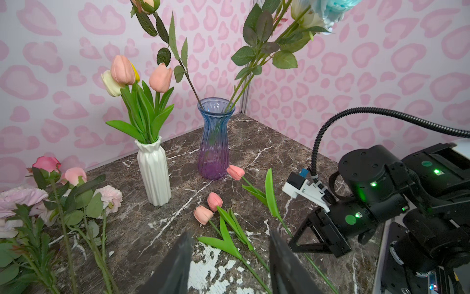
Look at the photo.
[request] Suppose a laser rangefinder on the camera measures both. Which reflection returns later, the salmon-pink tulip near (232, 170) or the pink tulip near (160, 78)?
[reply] the salmon-pink tulip
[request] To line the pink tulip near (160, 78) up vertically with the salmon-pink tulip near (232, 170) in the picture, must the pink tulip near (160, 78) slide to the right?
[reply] yes
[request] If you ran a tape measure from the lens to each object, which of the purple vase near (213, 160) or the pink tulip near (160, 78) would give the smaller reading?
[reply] the pink tulip
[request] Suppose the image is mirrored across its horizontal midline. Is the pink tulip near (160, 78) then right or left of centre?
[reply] left
